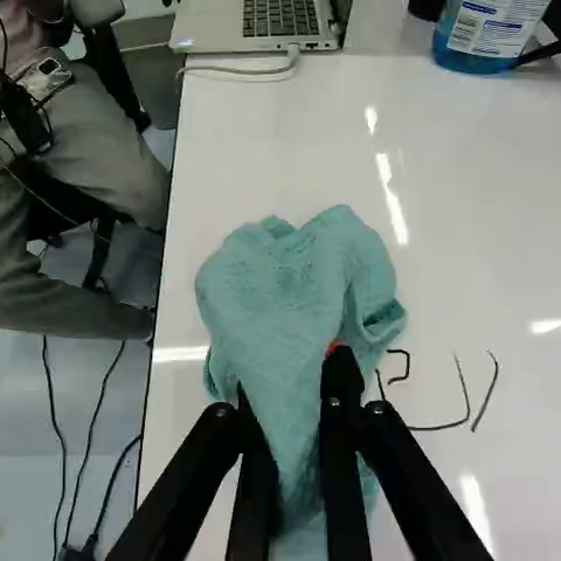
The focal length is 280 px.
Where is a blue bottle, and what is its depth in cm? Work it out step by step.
Pixel: (480, 37)
Edges: (434, 36), (530, 36)
Size in the image = 530 - 434 = 96 px
Physical size ≈ 10.8 cm
Distance from the camera = focal length · physical size / size in the image = 280 · 10.8 / 96 = 31.5 cm
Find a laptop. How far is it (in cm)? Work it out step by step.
Pixel: (210, 26)
Edges: (174, 26), (345, 26)
Size in the image = 345 - 174 = 171 px
Physical size ≈ 22.6 cm
Distance from the camera = focal length · physical size / size in the image = 280 · 22.6 / 171 = 37.0 cm
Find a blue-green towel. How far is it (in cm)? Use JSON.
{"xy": [283, 291], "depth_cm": 15.8}
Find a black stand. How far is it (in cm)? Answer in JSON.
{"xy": [161, 532], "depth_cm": 8.1}
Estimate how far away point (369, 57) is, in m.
0.363
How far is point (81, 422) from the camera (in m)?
0.875
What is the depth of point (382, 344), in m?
0.199
